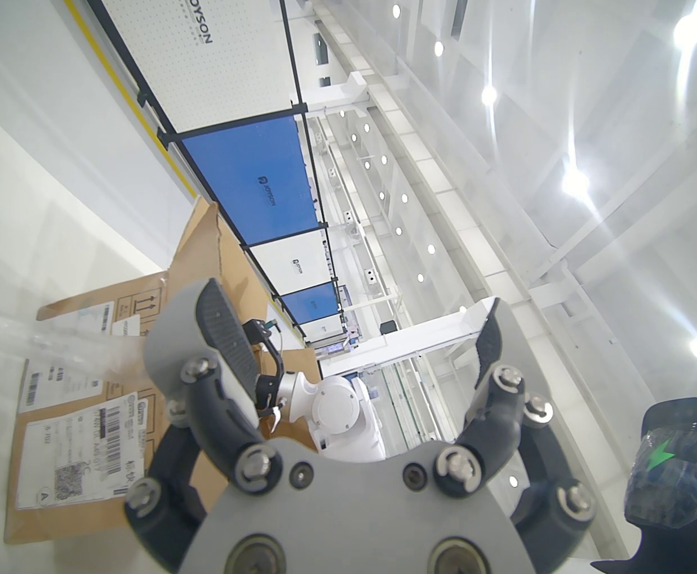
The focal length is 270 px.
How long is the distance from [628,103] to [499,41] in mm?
2398

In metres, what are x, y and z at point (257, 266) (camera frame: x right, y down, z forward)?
(-1.266, -0.289, 3.804)

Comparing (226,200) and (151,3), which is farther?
(226,200)

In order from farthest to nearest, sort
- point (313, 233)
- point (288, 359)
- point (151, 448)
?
point (313, 233) > point (288, 359) > point (151, 448)

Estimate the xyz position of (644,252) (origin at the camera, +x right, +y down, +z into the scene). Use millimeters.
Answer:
(3802, -438, 3080)

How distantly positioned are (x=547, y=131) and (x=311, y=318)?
16.763 ft

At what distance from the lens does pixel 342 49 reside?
7.17 metres

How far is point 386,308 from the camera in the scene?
736.0 centimetres

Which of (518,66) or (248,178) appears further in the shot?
(518,66)

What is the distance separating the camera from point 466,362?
6.33m

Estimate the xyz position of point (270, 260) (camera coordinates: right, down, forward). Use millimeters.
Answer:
(-1062, -369, 3730)

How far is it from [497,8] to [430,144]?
261.6 cm

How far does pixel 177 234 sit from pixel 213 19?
1.43 m

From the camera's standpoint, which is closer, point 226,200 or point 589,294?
point 226,200

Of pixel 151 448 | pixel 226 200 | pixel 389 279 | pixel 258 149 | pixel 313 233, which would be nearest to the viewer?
pixel 151 448

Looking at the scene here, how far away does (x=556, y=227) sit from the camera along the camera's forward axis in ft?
13.58

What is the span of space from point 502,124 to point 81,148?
18.304 feet

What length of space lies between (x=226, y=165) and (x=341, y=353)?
4.74 m

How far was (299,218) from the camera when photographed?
10.486ft

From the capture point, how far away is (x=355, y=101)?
695.5cm

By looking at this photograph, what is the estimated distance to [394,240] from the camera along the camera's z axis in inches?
307.16

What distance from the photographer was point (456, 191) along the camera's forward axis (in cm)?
577.9

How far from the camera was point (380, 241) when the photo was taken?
773.5 centimetres
